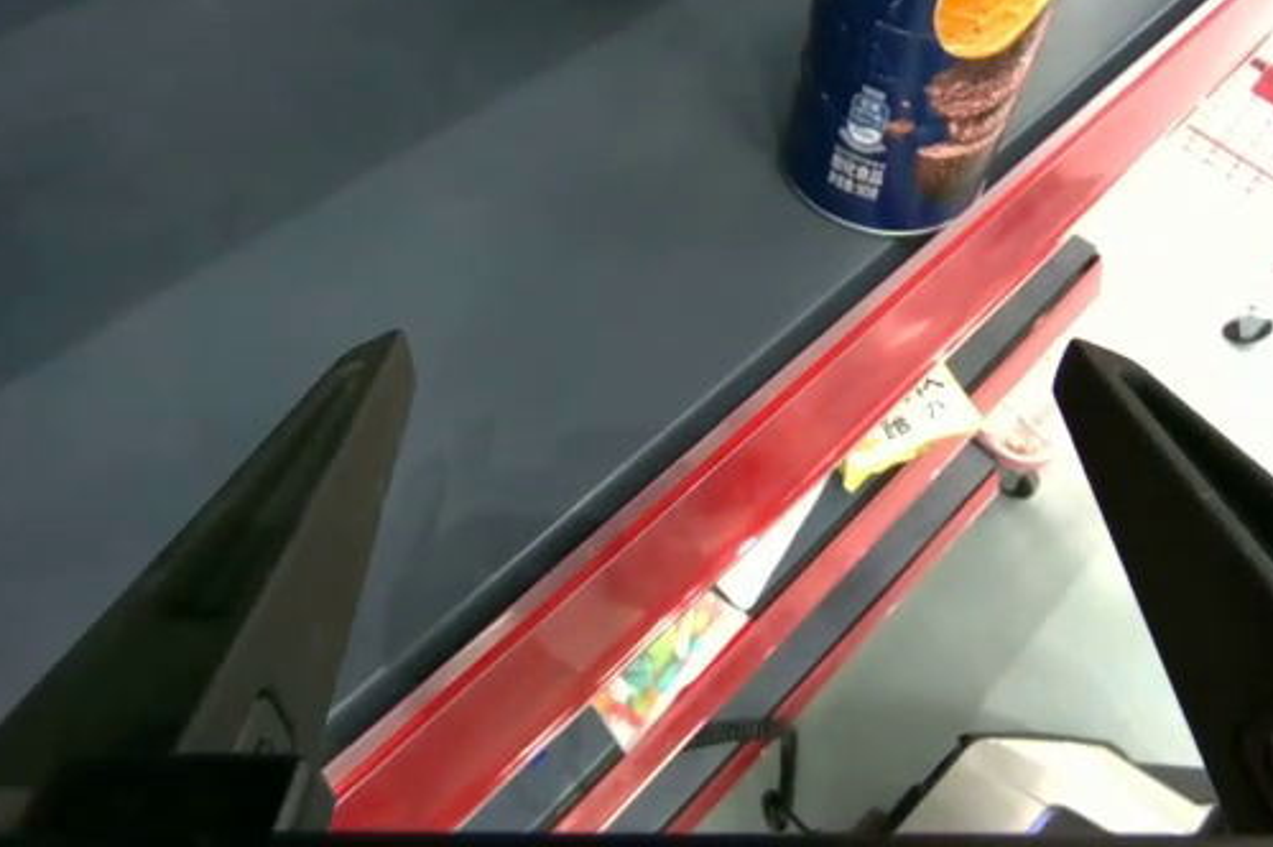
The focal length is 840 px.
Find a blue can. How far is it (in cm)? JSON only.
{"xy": [929, 8], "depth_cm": 20.2}
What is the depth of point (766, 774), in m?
1.032
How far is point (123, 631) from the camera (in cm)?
7.5
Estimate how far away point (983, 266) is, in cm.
28.6
